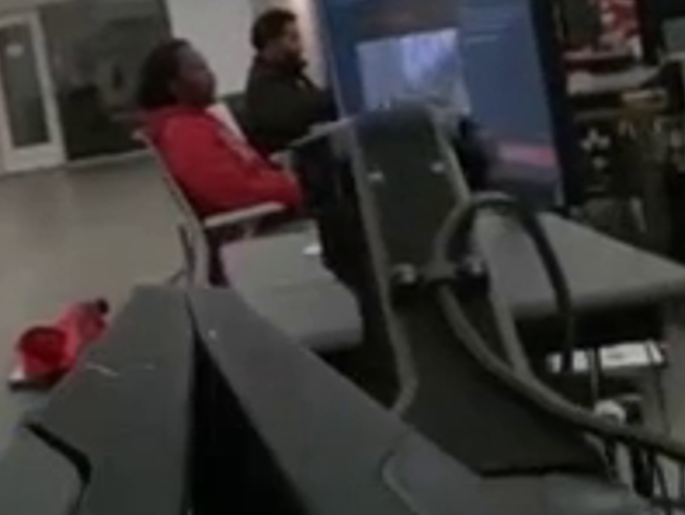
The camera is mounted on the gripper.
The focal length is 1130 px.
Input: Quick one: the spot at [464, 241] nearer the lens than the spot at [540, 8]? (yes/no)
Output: Yes.
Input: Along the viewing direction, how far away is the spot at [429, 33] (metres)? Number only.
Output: 1.222
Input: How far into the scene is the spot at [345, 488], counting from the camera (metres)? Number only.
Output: 0.070
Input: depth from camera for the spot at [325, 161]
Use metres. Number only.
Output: 0.542
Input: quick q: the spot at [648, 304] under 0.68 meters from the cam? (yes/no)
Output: No.
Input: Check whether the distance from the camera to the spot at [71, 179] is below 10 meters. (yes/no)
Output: Yes.
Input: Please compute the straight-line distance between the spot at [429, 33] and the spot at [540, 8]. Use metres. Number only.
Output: 0.241
